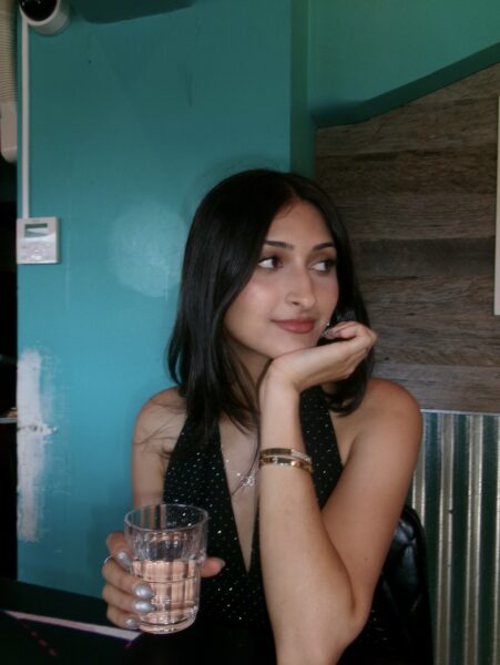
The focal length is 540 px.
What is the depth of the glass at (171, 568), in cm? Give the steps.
Endpoints: (164, 503), (164, 634)
Actual size ≈ 13.1 cm
Apparent size = 634 - 503 = 131 px
Distance from the camera = focal length * actual size / apparent size = 540 * 13.1 / 131 = 54.0 cm
